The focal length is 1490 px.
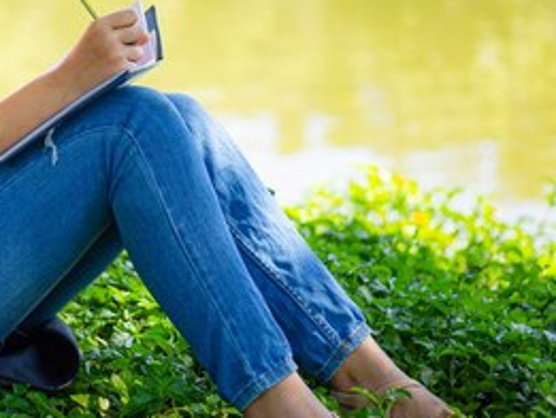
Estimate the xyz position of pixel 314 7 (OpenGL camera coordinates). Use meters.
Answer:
(0.20, 1.13, -8.35)

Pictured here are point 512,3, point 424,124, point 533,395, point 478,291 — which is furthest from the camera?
point 512,3

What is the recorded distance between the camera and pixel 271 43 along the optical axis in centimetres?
734

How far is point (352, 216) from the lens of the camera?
3877mm

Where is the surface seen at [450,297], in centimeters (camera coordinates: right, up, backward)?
(33, -17, -297)

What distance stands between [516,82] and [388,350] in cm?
388

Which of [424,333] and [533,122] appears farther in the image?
[533,122]

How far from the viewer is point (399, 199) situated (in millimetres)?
3969

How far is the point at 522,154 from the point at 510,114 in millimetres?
581

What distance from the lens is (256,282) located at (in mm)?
2300

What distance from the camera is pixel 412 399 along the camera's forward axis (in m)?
2.37

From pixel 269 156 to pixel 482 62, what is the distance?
1.87 meters

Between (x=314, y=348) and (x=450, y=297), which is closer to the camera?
(x=314, y=348)

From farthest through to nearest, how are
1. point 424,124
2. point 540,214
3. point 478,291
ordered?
point 424,124, point 540,214, point 478,291

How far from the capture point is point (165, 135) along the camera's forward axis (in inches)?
84.3

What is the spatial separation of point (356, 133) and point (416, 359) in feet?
9.77

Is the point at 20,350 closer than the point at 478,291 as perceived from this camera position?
Yes

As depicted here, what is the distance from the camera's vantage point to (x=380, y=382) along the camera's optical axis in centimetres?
238

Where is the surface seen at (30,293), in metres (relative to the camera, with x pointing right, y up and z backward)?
(-0.37, -0.13, -2.22)

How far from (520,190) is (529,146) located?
57 centimetres

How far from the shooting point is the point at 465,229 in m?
3.90

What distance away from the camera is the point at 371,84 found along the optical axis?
6505mm

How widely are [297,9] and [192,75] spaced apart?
5.78 ft
